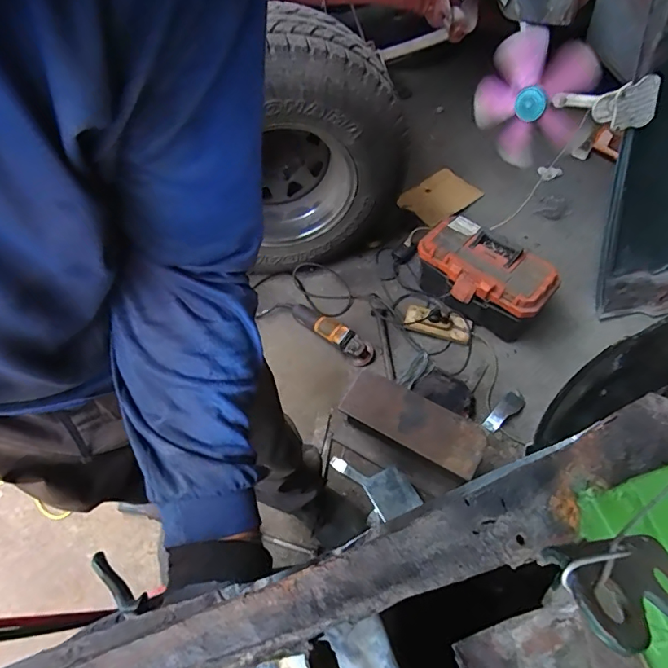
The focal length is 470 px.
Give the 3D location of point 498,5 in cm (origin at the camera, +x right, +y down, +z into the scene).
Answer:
(43.2, -86.6, 123.9)

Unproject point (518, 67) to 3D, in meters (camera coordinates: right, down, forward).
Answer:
(0.456, -0.660, 1.164)

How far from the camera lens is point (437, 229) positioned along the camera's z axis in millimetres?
1416

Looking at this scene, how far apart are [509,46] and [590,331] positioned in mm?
834

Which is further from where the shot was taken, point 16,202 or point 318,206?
point 318,206

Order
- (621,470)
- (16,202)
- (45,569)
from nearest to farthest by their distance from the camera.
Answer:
(16,202), (621,470), (45,569)

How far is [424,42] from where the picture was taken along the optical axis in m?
1.402

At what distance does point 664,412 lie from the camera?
0.271m

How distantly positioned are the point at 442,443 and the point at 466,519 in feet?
2.541

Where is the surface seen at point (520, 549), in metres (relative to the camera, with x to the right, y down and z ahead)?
(0.100, 0.116, 0.252)

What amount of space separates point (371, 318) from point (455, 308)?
0.268 m

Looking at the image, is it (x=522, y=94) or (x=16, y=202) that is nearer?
(x=16, y=202)

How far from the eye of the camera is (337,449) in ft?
4.189

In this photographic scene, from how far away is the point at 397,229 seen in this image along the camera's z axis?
1667 millimetres

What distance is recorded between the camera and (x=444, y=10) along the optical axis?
1323 millimetres

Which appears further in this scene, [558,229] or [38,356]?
[558,229]

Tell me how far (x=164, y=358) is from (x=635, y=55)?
4.129 feet

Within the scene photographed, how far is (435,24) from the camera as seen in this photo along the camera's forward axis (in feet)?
4.493

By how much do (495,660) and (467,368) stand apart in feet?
3.709

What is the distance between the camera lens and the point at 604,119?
1.110 metres

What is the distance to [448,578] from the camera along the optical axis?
0.249 m

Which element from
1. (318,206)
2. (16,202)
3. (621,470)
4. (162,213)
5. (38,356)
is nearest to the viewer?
(16,202)

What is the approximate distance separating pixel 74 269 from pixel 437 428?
875 millimetres
